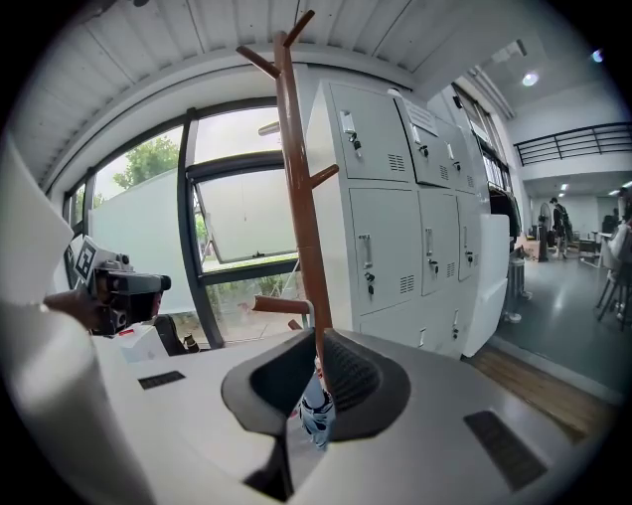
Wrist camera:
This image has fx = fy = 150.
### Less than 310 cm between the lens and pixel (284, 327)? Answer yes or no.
Yes

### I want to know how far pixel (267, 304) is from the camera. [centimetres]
15.2 cm

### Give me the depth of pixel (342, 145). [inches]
16.6 in

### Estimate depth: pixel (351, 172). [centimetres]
43.4 cm

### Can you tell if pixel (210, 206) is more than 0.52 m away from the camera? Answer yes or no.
Yes

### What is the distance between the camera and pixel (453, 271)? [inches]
22.5 in

